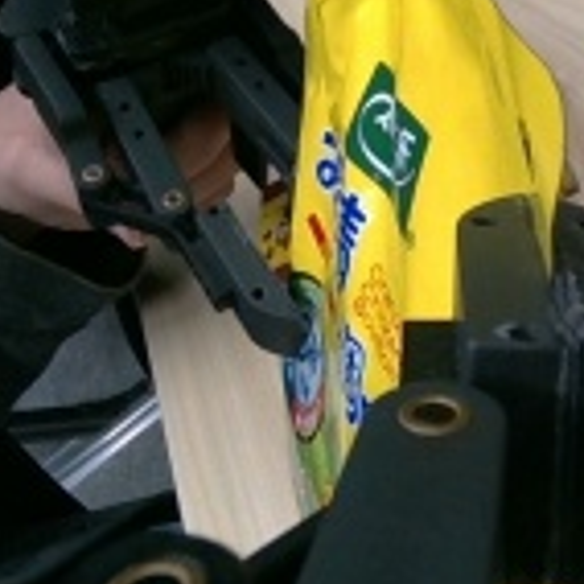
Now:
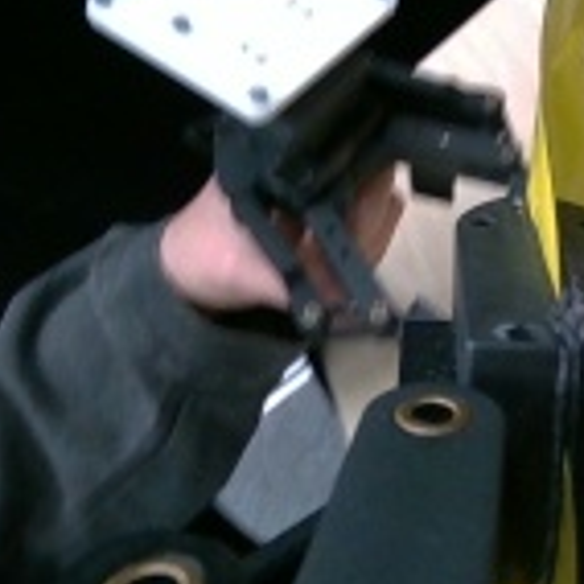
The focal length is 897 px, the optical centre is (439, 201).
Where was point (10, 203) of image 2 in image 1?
out of view
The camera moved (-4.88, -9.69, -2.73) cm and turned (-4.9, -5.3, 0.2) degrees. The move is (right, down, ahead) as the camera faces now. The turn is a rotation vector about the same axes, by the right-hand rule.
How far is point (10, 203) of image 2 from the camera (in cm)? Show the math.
Same point in image 1: out of view, so can't triangulate
Depth ≈ 119.6 cm
